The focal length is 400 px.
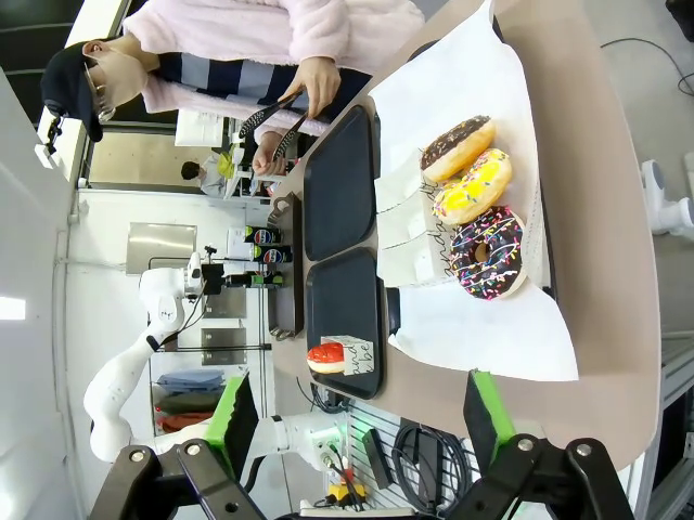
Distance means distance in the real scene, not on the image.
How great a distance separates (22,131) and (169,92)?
2814 mm

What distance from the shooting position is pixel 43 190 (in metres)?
2.823

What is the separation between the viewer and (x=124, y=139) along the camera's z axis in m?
3.749

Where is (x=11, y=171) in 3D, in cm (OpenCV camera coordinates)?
(-258.7, -79.0, 224.9)

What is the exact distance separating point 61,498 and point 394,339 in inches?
154.53

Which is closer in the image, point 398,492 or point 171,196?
point 398,492

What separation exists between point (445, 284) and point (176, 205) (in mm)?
3864

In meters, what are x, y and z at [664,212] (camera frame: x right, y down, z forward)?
(0.711, -0.131, 0.657)

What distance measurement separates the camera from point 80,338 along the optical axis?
10.810 feet

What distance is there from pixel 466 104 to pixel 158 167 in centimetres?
412.5

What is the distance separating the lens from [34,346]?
8.666 ft

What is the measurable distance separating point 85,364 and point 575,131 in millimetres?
4171

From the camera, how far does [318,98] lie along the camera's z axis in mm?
655

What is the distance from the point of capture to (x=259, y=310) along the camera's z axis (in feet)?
12.412

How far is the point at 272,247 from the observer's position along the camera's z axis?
100.1cm

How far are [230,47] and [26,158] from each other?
3.061 m

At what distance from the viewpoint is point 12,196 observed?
2312 mm

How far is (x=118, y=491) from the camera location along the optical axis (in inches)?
2.84

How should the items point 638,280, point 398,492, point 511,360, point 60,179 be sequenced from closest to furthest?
point 638,280, point 511,360, point 398,492, point 60,179

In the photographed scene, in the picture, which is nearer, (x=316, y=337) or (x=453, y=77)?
(x=453, y=77)

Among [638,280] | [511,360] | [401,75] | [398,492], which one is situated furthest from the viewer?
[398,492]

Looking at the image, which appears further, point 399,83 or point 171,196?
point 171,196

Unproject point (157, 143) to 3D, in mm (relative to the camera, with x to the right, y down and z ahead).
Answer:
(-2006, -1410, 3862)
